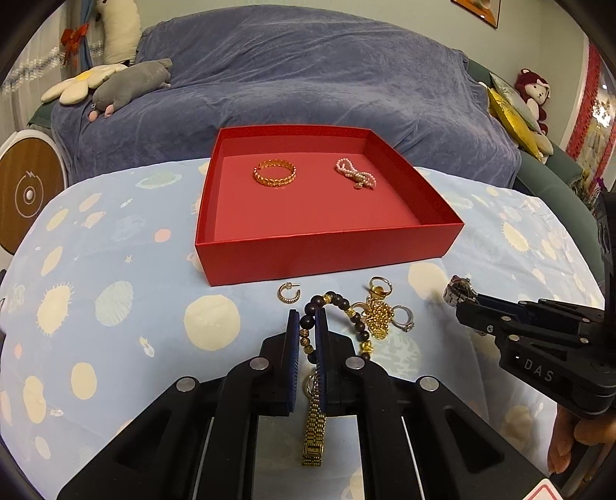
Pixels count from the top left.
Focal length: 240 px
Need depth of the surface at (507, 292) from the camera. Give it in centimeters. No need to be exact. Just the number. 21
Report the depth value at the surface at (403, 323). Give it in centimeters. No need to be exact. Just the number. 18
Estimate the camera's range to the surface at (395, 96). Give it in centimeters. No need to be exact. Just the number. 83
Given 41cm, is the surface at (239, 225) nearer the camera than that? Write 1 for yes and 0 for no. 1
